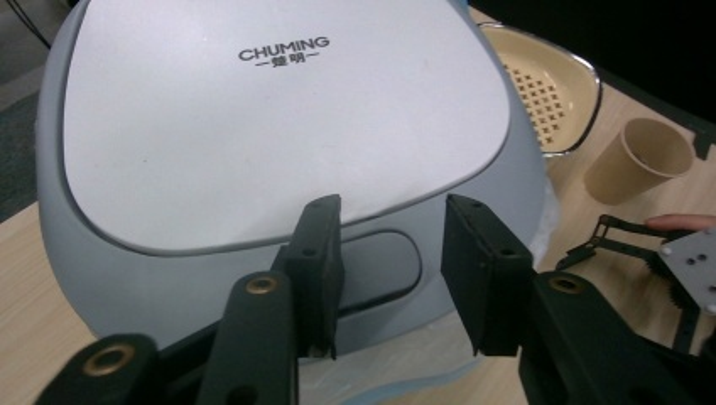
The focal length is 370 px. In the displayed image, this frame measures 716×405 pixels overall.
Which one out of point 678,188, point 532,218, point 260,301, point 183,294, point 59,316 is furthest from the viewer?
point 678,188

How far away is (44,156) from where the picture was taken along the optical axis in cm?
12.7

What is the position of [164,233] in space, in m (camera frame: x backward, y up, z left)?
(-0.115, -0.010, 0.061)

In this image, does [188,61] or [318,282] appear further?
[188,61]

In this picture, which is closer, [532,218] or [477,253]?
[477,253]

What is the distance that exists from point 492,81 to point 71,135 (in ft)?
0.527

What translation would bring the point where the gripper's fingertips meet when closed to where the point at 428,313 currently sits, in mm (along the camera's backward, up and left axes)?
(-1, -27, -12)

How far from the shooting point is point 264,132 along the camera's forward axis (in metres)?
0.132

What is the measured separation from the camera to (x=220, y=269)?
0.368 ft

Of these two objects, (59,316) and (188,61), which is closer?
(188,61)

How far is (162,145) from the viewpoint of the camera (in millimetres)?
111

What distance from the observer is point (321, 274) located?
6.9 centimetres

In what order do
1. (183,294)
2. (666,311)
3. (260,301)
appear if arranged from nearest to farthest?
(260,301), (183,294), (666,311)

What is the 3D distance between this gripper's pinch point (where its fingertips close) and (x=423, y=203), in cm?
1.9

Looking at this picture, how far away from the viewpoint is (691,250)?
0.867 ft

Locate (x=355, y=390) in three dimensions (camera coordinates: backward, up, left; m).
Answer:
(-0.158, -0.081, 0.001)

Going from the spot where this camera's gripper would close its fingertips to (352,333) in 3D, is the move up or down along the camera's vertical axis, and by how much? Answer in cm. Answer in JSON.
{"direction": "down", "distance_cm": 3.1}

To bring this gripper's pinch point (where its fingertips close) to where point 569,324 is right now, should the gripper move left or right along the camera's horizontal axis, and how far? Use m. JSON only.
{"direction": "right", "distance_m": 0.025}

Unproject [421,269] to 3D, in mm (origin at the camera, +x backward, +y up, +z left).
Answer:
(-118, -21, -20)

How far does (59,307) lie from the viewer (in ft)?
1.104

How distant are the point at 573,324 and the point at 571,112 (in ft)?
1.126

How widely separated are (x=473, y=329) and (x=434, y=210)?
53 mm

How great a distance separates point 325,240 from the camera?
0.075 meters

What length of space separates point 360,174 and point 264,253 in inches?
1.72

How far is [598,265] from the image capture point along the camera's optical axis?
15.23 inches

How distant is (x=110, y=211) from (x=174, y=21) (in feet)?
0.280

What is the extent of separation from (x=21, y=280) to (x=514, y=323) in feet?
1.470
